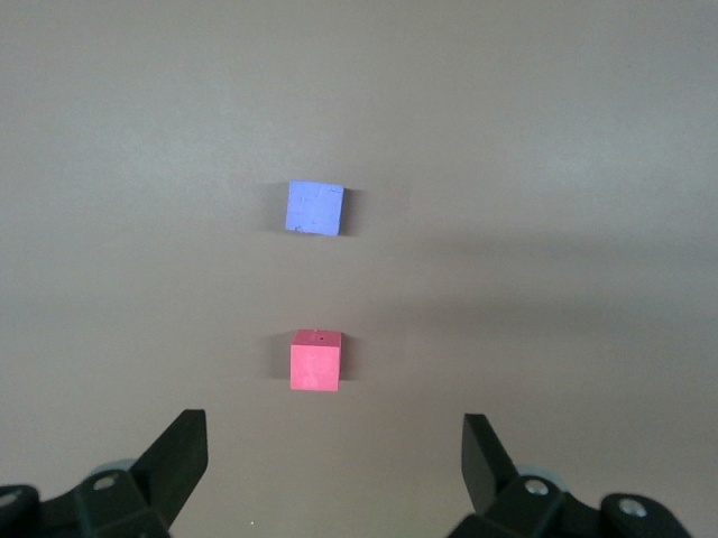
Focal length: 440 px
Where's the pinkish-red cube at (315, 348) relative to the claw, left or right?
Answer:
left
Is the purple-blue cube at (315, 202) rightward of where the gripper currently is?
Answer:
no
Tell me the distance from the camera to the purple-blue cube at (315, 202). (Unit: cm) Number only.
Answer:
50.3
How much farther forward along the tool axis is the pinkish-red cube at (315, 348) than the fingertips? (Unit: cm) Number only.
Answer:
36.8
